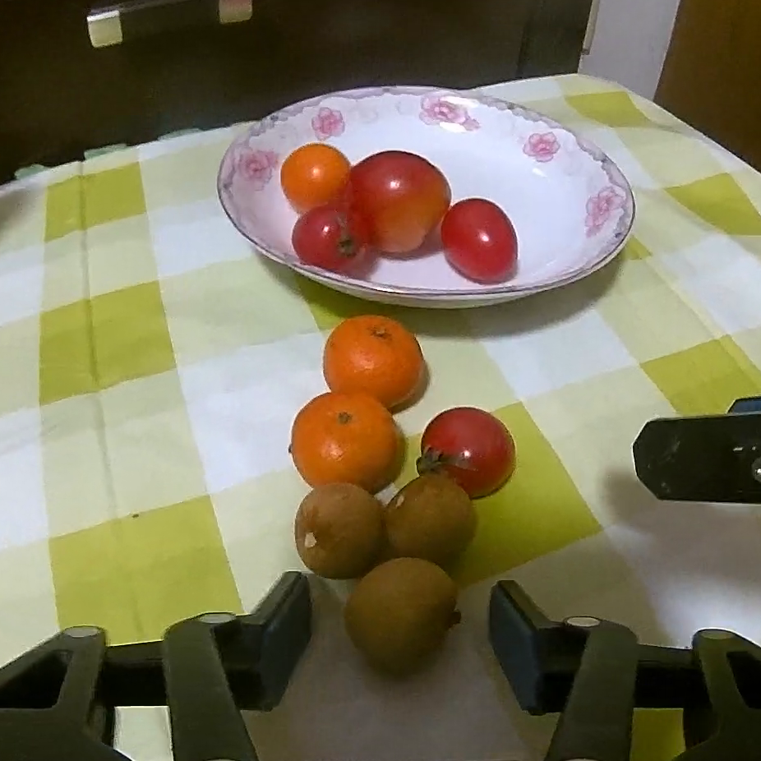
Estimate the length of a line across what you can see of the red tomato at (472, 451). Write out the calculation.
True size ≈ 3.0 cm
Edges: (426, 427), (512, 472)
Size in pixels = √((512 − 426)² + (472 − 427)²) = 97 px
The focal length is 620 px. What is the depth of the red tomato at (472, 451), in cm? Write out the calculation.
Depth = focal length × true size ÷ size in pixels = 620 × 3.0 ÷ 97 = 19.2 cm
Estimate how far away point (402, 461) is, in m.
0.200
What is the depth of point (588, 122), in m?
0.345
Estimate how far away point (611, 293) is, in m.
0.259
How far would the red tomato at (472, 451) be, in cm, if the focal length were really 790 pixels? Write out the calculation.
Depth = focal length × true size ÷ size in pixels = 790 × 3.0 ÷ 97 = 24.4 cm
